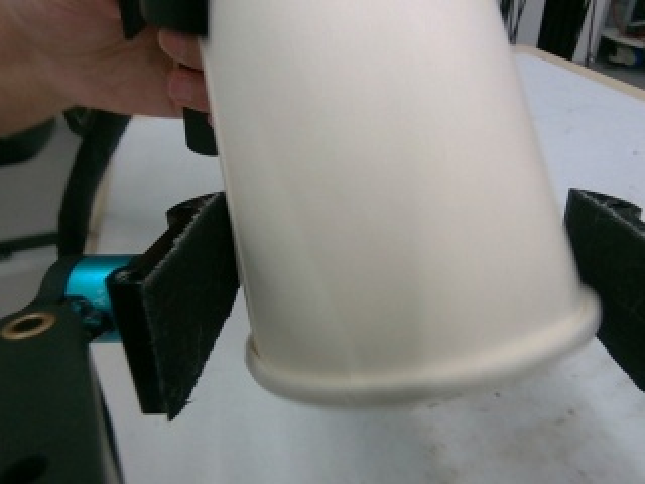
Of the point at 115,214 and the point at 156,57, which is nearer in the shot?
the point at 156,57

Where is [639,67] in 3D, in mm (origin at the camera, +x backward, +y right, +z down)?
(-2350, 1830, -1007)

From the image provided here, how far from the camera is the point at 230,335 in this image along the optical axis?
23.1cm

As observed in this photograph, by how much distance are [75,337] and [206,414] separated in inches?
5.66

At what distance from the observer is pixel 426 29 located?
84 millimetres

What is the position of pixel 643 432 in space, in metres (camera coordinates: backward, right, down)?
(-0.164, 0.130, 0.077)

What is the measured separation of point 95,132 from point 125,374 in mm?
131

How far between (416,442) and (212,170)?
10.96 inches

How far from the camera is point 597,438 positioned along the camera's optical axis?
0.541 ft

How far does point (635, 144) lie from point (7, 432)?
1.415 feet

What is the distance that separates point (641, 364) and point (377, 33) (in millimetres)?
81

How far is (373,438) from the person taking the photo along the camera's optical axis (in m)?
0.178

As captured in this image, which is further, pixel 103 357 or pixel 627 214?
pixel 103 357

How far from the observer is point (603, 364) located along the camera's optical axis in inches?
7.48

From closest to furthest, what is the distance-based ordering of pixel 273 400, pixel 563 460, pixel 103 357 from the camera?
pixel 563 460
pixel 273 400
pixel 103 357

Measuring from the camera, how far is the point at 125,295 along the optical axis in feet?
0.244

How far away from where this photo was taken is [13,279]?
125.6 cm

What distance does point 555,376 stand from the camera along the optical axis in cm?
18.9

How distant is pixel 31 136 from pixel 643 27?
3076 mm

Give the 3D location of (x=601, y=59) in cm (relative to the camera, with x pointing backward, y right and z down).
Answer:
(-247.6, 168.0, -110.0)

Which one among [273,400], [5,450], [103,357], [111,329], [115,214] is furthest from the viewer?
[115,214]

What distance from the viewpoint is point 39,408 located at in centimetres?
5.6

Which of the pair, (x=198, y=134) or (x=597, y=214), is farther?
(x=198, y=134)
